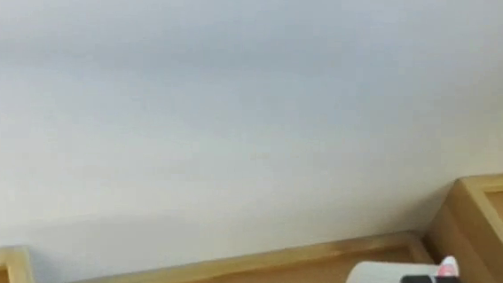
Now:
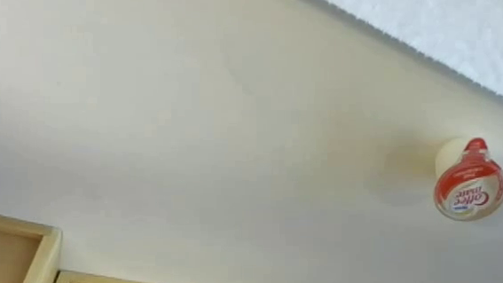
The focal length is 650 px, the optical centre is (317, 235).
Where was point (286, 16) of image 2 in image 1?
out of view
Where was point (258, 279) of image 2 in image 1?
out of view
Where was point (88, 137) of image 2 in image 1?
out of view
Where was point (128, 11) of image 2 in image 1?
out of view
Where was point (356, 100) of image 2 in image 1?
out of view
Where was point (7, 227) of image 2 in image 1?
out of view
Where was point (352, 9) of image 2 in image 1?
out of view
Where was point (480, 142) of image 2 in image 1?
out of view
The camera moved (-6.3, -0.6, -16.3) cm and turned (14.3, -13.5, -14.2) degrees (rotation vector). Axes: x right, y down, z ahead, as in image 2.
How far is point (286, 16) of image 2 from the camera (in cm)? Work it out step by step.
Match in image 1: out of view, so can't triangulate
Estimated depth: about 27.9 cm
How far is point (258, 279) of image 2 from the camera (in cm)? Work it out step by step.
Match in image 1: out of view, so can't triangulate
Estimated depth: about 38.3 cm
